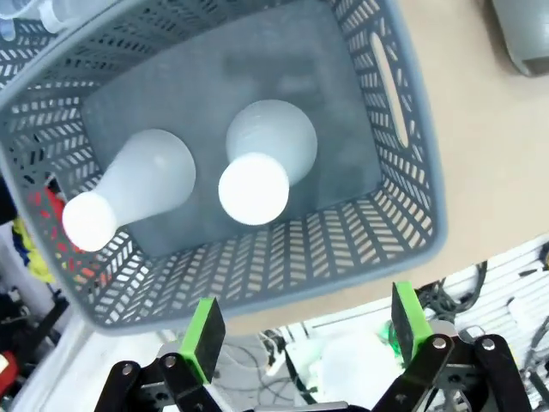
The surface at (359, 263) and the surface at (177, 386): distance? A rough figure will do.
Roughly 16 centimetres
Order the surface at (451, 289) and the surface at (359, 263) by distance to the camera: which is closest?
The surface at (359, 263)
Estimate, in the real 3D scene, the distance from the surface at (451, 289) to the surface at (253, 273). A rough figure will do.
Roughly 45 centimetres
camera to the surface at (22, 133) distance pls
A rough figure will do.
Roughly 20 centimetres
how far away is the surface at (332, 259) from the camera in this shot
A rough figure will do.
Roughly 23 centimetres
